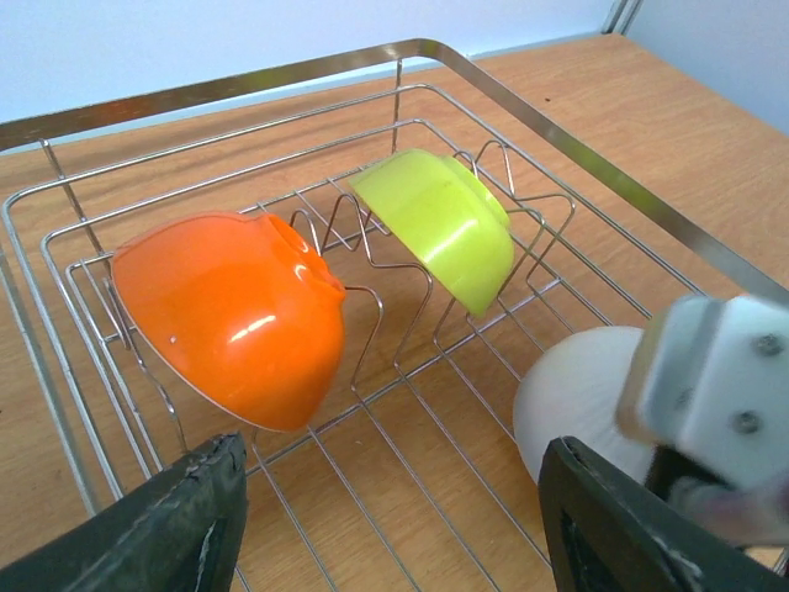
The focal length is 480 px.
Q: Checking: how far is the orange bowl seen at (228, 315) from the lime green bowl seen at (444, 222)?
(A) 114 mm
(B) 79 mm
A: A
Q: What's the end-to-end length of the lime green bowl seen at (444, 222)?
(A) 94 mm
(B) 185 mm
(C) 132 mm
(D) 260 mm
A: A
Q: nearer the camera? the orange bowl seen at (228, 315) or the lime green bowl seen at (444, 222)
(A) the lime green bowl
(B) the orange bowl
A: B
